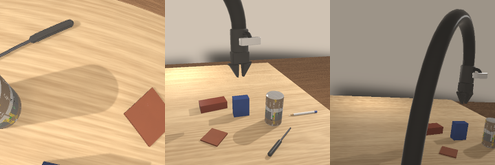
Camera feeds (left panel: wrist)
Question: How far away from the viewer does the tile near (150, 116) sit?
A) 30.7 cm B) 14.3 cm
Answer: A)

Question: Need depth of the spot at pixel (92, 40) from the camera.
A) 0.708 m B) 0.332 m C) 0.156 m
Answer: B)

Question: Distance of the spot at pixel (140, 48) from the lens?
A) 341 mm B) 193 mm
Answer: A)

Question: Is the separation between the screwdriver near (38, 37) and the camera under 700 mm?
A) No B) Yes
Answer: B)

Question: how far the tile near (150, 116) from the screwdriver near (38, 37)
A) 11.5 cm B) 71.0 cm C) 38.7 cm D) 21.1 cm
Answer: D)

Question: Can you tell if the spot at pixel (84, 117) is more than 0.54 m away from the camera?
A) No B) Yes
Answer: A)

